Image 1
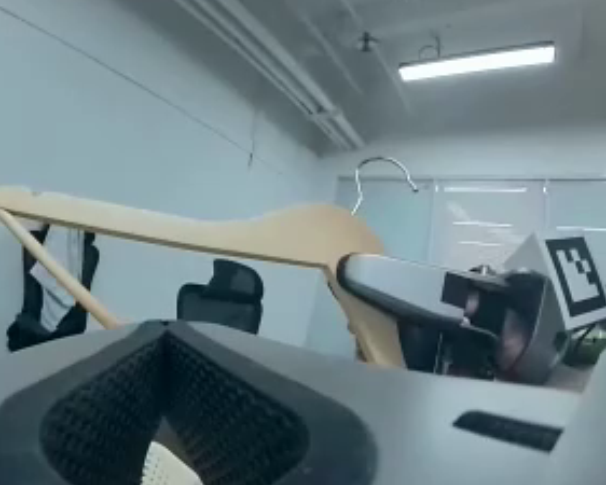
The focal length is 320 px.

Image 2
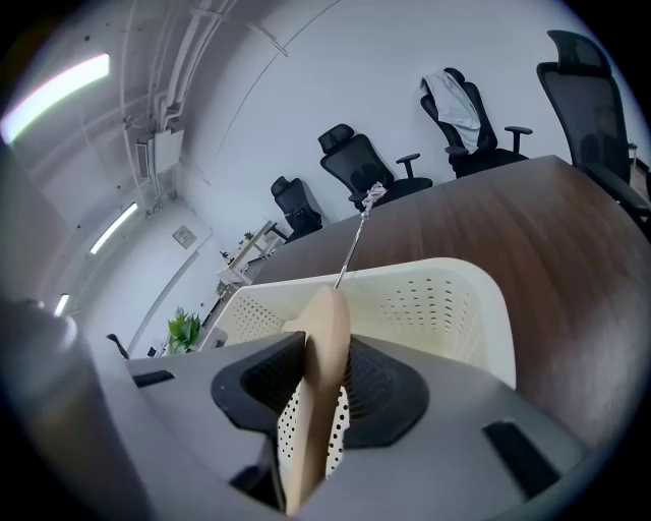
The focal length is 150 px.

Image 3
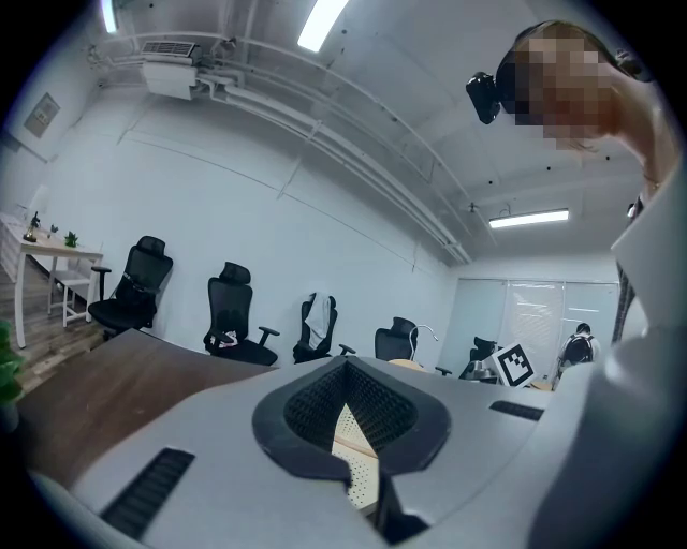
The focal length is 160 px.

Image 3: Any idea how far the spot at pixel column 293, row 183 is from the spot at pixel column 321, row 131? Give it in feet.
About 2 feet
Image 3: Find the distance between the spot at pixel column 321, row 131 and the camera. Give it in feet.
About 5 feet
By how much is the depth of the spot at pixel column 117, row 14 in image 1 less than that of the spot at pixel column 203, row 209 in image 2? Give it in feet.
5 feet
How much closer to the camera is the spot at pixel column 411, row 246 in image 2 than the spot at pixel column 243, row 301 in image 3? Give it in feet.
4 feet
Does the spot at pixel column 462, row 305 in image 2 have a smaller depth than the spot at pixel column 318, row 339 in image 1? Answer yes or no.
Yes
